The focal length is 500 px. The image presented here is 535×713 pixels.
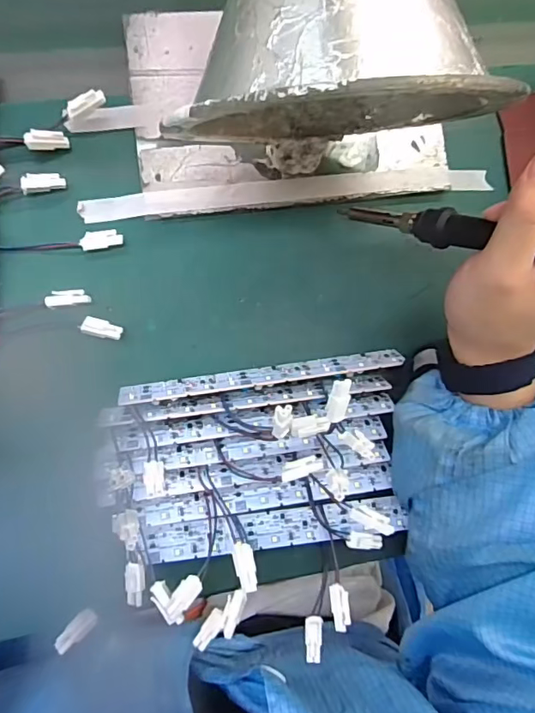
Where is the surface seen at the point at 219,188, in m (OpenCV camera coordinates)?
(-0.033, -0.116, 0.347)

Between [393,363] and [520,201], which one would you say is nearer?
[520,201]

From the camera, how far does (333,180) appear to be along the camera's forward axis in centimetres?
35.9

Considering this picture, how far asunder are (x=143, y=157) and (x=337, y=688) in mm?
402

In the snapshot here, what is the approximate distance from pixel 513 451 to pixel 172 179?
27.1 centimetres

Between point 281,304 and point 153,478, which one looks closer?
point 153,478

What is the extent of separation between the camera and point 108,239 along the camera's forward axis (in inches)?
13.02

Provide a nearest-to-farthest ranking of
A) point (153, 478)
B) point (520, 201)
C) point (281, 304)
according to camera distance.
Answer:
point (520, 201)
point (153, 478)
point (281, 304)

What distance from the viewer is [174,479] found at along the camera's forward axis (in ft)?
1.063

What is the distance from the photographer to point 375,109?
0.316m

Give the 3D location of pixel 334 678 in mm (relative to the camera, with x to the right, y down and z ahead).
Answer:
(50, 239, 374)

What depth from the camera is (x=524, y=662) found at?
308 millimetres

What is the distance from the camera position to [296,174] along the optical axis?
1.149ft

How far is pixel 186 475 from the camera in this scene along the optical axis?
328mm

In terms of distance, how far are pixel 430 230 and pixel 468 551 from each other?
189 millimetres

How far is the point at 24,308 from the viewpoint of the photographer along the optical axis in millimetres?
323

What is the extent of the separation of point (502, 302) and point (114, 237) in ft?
0.781

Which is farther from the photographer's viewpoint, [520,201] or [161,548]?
[161,548]

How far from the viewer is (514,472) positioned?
0.297 meters

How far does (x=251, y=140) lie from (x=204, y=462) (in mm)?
208

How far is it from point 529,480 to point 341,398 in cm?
11.9

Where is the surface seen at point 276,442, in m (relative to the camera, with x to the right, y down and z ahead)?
(0.006, 0.057, 0.334)

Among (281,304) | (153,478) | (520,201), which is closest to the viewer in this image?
(520,201)
